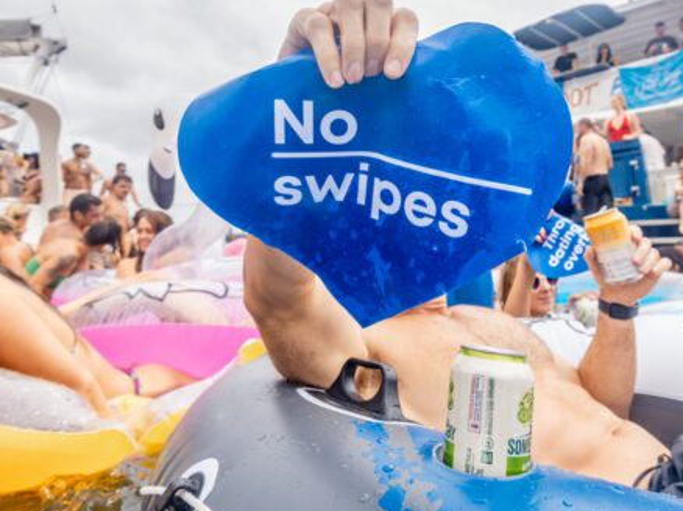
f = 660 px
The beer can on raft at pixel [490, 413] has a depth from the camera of 21.0in.
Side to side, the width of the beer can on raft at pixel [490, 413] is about 2.6in.
